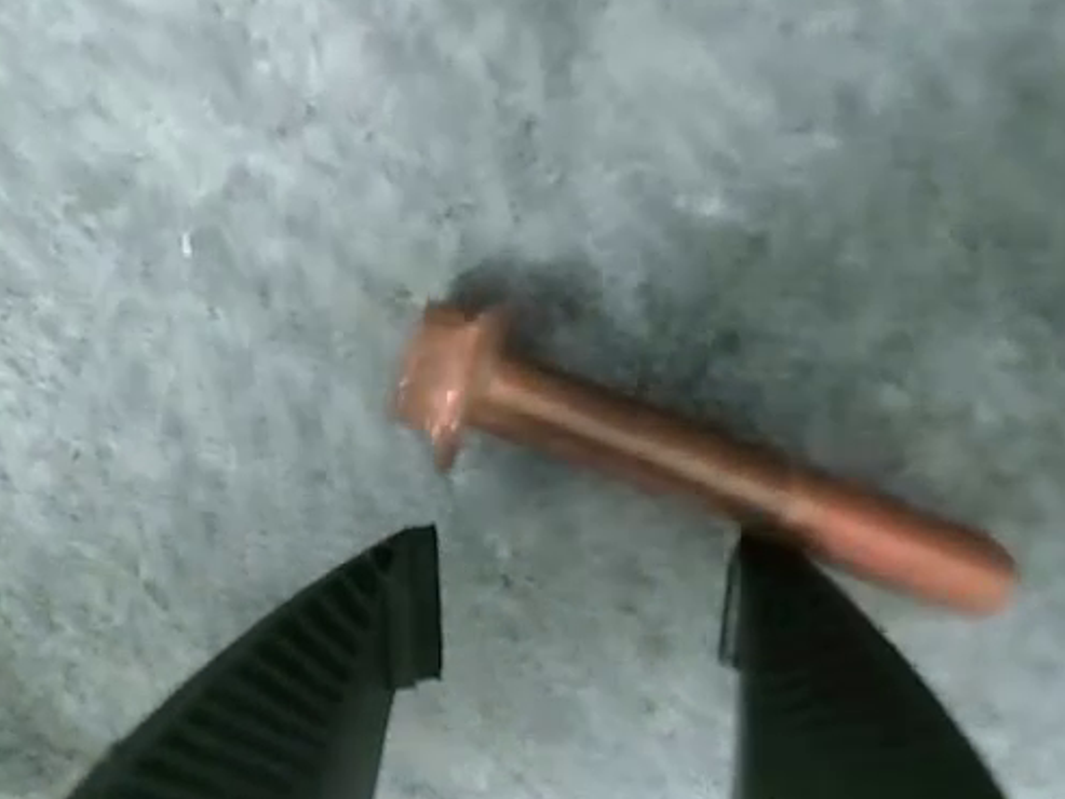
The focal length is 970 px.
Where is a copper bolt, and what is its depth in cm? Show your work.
Pixel: (672, 458)
Edge pixels: (401, 369), (976, 529)
Size in pixels = √((976 - 401)² + (529 - 369)²) = 597 px
Actual size ≈ 7.1 cm
Depth = focal length · actual size / size in pixels = 970 · 7.1 / 597 = 11.5 cm
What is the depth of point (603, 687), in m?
0.148
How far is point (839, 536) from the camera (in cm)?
11.4
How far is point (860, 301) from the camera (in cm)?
10.5
